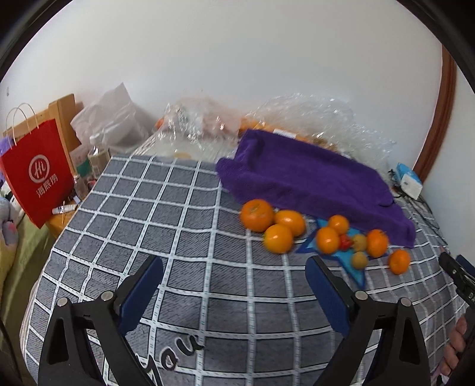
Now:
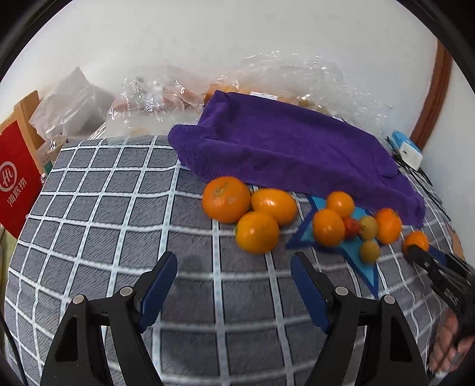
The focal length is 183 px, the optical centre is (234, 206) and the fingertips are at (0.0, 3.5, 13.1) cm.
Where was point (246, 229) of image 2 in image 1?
[271, 235]
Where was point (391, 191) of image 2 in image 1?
[383, 217]
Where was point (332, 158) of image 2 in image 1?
[336, 190]
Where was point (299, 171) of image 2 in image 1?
[309, 199]
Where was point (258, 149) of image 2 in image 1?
[281, 182]
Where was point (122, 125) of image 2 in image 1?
[168, 146]
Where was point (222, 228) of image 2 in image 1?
[253, 235]
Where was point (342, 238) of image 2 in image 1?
[338, 249]
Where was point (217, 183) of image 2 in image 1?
[252, 203]
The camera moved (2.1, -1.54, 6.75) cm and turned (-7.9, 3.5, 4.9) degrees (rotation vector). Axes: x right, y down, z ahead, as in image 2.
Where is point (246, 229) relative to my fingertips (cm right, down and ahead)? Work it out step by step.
Same point in image 1: (271, 235)
Lens distortion: small
Corrected for the turn = (271, 235) rotated by (7.9, -3.5, -4.9) degrees = (260, 207)
Disparity in y = 207 - 229 = -22 px
Pixels from centre = 207 - 206 = 1 px
Depth = (focal length * move down - pixels from centre * move ahead) / disparity = (183 * (-1.54) - 1 * 6.75) / (-22) = (-281.82 - 6.75) / (-22) = -288.57 / (-22) = 13.1 cm
Right of the camera = (x - centre x) * depth / focal length = (246 - 234) * 13.1 / 183 = 0.9 cm
Down from the camera = (y - centre y) * depth / focal length = (229 - 206) * 13.1 / 183 = 1.6 cm
From the fingertips = (right, down, depth) - fingertips = (0.9, 1.6, 13.1) - (0.0, 3.5, 13.1) = (0.9, -1.9, 0.0) cm
Would the fingertips close on that exact spot? maybe
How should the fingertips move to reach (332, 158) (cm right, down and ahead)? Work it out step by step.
Same point in image 1: (336, 190)
Lens distortion: too large to triangulate
Estimated depth ≈ 25.3 cm
Right of the camera ≈ 15.4 cm
Down from the camera ≈ -7.6 cm
From the fingertips = (right, down, depth) - fingertips = (15.4, -7.6, 25.3) - (0.0, 3.5, 13.1) = (15.4, -11.1, 12.2) cm
Would the fingertips close on that exact spot? no
